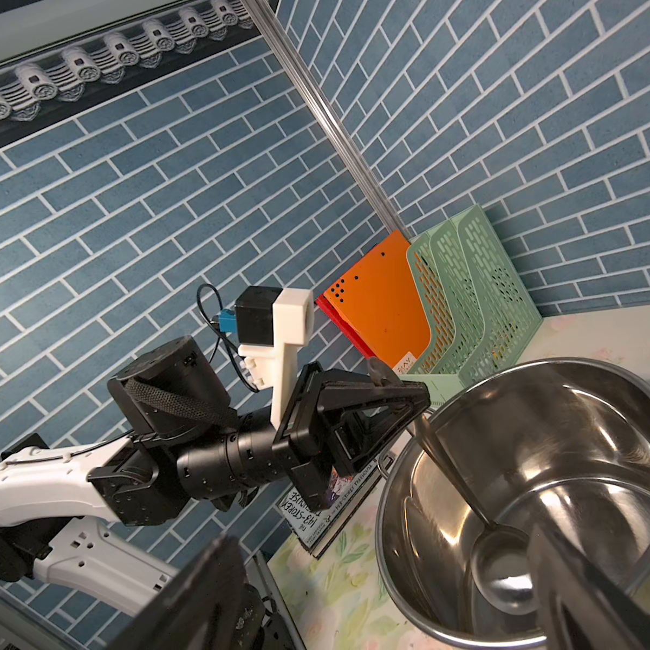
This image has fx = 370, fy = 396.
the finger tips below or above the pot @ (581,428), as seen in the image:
Below
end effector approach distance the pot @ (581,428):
256 mm
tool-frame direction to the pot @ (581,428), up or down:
Down
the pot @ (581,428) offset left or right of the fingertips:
Right: 223 mm
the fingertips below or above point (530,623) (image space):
Above
